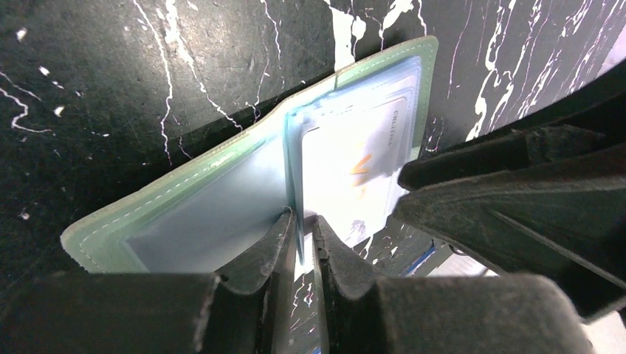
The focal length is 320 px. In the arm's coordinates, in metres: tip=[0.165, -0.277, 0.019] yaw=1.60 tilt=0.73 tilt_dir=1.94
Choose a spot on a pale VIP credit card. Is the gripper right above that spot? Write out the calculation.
Pale VIP credit card: at (353, 154)
Where the gripper would land: (302, 217)
Error right in the image ≈ 0.026 m
Error up in the image ≈ 0.026 m
Image right, in the arm's axes = (cos(yaw), sin(yaw)) = (cos(1.60), sin(1.60)) = (-0.029, 1.000)
Image up, in the arm's axes = (-sin(yaw), cos(yaw)) = (-1.000, -0.029)
Move = error right · image right + error up · image up = 0.026 · (-0.029, 1.000) + 0.026 · (-1.000, -0.029) = (-0.027, 0.025) m
Target = tip + move = (0.165, -0.277) + (-0.027, 0.025) = (0.138, -0.252) m
Distance to move = √((-0.027)² + 0.025²) = 0.037 m
Lined up (within 0.02 m)? 0.037 ≥ 0.02, so no
